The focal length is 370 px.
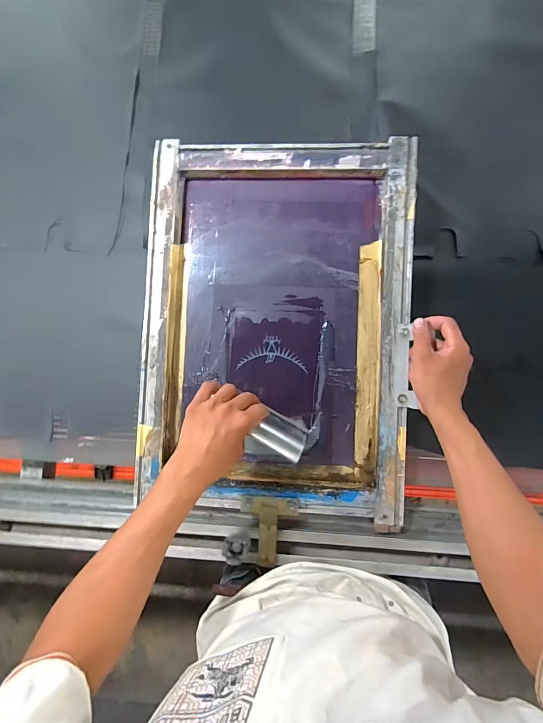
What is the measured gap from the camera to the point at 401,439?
0.528m

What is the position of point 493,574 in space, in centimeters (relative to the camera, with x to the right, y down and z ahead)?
(21.6, 20.8, 35.7)

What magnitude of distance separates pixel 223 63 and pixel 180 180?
0.954ft

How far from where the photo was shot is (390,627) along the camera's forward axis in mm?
369

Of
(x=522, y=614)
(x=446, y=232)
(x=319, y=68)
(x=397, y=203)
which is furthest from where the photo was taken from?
(x=319, y=68)

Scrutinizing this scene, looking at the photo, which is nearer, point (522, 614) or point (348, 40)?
point (522, 614)

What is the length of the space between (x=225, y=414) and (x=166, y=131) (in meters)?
0.562

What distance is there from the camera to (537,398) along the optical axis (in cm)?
58.0

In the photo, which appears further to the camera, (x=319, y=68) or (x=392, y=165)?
(x=319, y=68)

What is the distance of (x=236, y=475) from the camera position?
55.4cm

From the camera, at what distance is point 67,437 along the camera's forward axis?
60.9 cm

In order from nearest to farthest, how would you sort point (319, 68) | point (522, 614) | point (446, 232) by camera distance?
point (522, 614), point (446, 232), point (319, 68)

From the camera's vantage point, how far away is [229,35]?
2.264 ft

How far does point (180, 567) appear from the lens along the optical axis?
1377 mm

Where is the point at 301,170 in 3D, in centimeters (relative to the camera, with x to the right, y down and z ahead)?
(4.6, -29.1, 55.6)

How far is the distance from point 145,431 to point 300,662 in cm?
36.8

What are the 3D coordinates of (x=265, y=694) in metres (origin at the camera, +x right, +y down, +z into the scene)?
(-0.004, 0.228, 0.250)

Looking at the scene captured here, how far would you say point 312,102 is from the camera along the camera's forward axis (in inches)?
25.99

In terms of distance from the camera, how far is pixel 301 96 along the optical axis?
667mm

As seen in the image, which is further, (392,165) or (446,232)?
(446,232)

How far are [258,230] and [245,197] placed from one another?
57 millimetres

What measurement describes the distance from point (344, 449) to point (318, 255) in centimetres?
30.2

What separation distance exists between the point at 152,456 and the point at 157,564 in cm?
20.4
